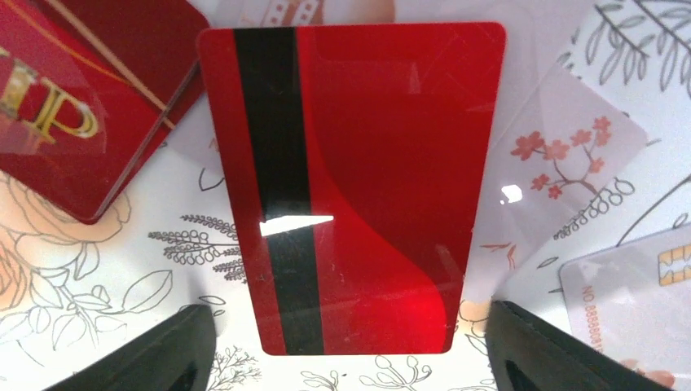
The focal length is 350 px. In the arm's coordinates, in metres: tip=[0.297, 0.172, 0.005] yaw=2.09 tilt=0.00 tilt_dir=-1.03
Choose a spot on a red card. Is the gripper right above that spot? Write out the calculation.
Red card: pixel (354, 105)
Spot straight below the gripper: (354, 323)
Error right in the image: about 0.001 m
Error up in the image: about 0.060 m
Image right, in the arm's axes = (cos(yaw), sin(yaw)) = (cos(2.09), sin(2.09)) = (-0.496, 0.868)
Image up, in the arm's axes = (-sin(yaw), cos(yaw)) = (-0.868, -0.496)
Move = error right * image right + error up * image up = 0.001 * (-0.496, 0.868) + 0.060 * (-0.868, -0.496) = (-0.053, -0.029) m
Goal = tip + move = (0.297, 0.172) + (-0.053, -0.029) = (0.244, 0.143) m
Distance to move = sqrt((-0.053)^2 + (-0.029)^2) = 0.060 m
Lined up (within 0.02 m)? 0.060 >= 0.02, so no
